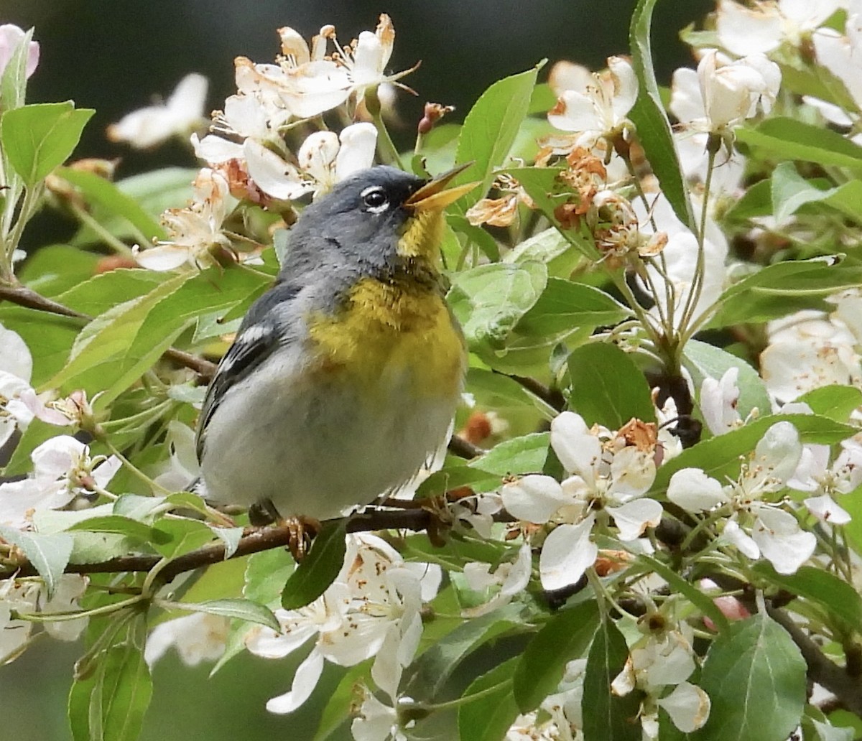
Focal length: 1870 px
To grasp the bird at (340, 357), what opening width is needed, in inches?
Roughly 1.8 inches.
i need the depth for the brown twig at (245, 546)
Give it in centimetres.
Maybe 32.1 centimetres.
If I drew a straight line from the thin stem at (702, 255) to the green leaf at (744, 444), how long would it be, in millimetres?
About 37 millimetres, straight-line.
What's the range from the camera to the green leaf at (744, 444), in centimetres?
About 30.0 centimetres.
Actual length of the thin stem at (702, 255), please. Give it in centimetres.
I make the thin stem at (702, 255) about 3.5 centimetres.
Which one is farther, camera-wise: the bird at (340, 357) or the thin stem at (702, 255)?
The bird is the farther one.
